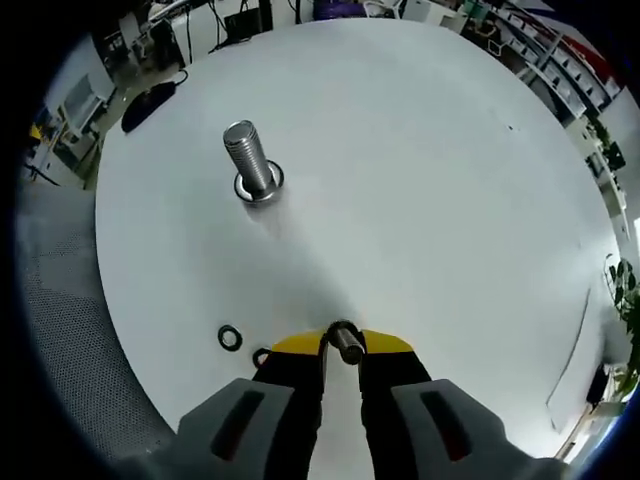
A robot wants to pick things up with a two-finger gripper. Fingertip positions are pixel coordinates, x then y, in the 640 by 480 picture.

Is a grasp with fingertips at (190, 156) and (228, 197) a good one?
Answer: No

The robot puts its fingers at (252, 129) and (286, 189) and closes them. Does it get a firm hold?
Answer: Yes

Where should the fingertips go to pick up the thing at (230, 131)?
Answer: [[220, 173], [277, 144]]

